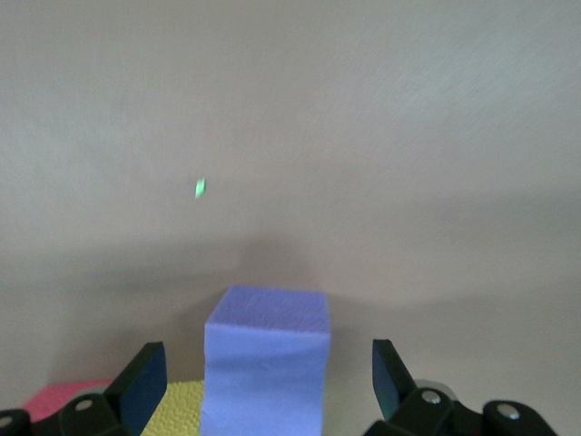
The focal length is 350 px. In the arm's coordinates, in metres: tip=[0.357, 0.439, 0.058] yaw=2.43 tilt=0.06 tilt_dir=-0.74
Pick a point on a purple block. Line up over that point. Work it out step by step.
Purple block: pixel (265, 349)
Going straight down, the gripper lands at: (269, 347)
Gap right in the picture ≈ -0.002 m
Gap up in the picture ≈ -0.001 m
Picture right, in the arm's axes = (cos(yaw), sin(yaw)) = (cos(2.43), sin(2.43)) = (-0.757, 0.653)
Picture up, in the arm's axes = (-sin(yaw), cos(yaw)) = (-0.653, -0.757)
Move = gap right · picture right + gap up · picture up = -0.002 · (-0.757, 0.653) + (-0.001) · (-0.653, -0.757) = (0.002, -0.001) m
New position = tip + move = (0.357, 0.439) + (0.002, -0.001) = (0.359, 0.438) m
Length of the move = √(0.002² + (-0.001)²) = 0.002 m
Lined up to begin with (within 0.02 m)? 0.002 < 0.02, so yes
